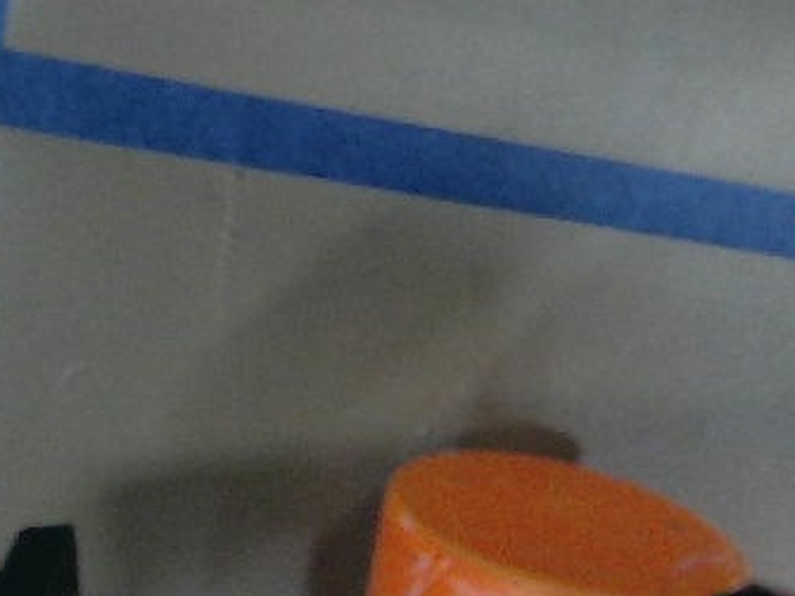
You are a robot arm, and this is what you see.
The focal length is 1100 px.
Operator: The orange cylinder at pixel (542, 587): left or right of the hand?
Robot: right
